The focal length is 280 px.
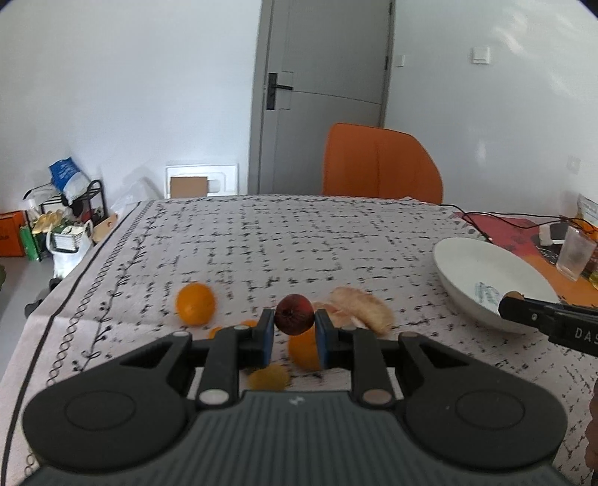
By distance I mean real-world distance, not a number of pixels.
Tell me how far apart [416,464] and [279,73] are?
178.3cm

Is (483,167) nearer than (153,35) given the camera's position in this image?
Yes

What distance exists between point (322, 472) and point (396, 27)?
211.8 centimetres

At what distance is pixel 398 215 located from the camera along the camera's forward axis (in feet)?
1.717

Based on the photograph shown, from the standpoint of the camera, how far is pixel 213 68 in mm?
1336

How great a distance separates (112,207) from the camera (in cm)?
137.7

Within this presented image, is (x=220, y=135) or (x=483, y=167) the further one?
(x=220, y=135)

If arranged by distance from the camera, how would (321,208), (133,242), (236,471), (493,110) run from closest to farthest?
(236,471), (133,242), (321,208), (493,110)

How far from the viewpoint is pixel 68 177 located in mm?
1242

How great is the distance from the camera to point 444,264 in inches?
13.11

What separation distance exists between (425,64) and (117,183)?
2.028 m

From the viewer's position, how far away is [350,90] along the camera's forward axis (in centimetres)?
156.3

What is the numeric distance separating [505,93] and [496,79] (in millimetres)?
82

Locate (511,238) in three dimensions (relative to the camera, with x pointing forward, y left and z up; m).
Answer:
(0.535, -0.528, 0.029)

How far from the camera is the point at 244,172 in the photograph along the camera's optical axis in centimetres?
169.7

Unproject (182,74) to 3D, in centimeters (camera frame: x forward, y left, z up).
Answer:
(130.8, 68.5, 104.3)

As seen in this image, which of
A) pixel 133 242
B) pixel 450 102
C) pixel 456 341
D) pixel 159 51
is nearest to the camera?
pixel 456 341

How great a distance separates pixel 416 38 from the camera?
3.895 ft

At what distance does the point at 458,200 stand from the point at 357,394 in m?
1.321

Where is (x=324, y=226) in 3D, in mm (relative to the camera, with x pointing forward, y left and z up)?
(449, -45, 39)

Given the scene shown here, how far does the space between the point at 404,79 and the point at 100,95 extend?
1909 mm

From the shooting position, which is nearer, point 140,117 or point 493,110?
point 493,110

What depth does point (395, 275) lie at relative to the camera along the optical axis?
34.1 cm
